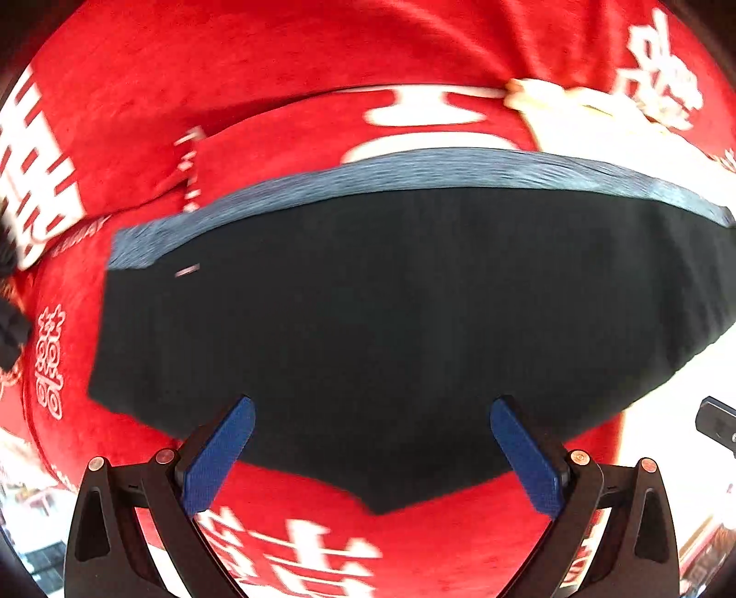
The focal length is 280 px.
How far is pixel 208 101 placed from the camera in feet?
0.580

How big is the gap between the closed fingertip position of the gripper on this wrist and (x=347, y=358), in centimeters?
3.1

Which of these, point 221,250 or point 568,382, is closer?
point 568,382

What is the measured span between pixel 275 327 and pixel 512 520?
207 mm

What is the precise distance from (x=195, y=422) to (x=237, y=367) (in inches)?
2.34

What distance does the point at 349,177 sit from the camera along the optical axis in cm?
16.3

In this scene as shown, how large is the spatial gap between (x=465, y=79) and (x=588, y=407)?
0.900ft

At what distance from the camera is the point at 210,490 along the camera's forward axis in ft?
0.215

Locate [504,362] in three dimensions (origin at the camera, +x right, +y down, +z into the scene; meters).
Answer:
(0.075, 0.028, 0.143)

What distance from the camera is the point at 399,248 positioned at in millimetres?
166

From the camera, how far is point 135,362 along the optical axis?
18.8 centimetres

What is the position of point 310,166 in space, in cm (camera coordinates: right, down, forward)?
(-4.7, -11.8, 20.5)

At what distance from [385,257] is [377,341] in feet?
0.162

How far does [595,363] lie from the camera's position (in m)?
0.130

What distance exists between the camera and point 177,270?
19.6cm

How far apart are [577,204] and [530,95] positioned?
11.4 cm

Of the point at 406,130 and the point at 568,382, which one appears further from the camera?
the point at 406,130

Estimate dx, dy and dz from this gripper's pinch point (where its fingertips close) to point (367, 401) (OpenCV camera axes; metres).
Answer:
(-0.001, 0.015, 0.021)

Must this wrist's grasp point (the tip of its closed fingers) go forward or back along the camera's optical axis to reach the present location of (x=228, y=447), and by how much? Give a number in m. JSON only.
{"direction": "back", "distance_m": 0.048}

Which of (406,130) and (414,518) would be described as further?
(406,130)

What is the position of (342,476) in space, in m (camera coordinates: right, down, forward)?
(-0.015, 0.096, 0.147)

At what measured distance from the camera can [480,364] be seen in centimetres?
14.5

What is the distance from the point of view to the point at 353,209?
174mm

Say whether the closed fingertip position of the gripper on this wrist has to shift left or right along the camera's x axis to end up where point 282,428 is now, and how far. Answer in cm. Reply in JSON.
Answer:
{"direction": "left", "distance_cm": 5.2}

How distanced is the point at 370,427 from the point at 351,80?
0.879 feet
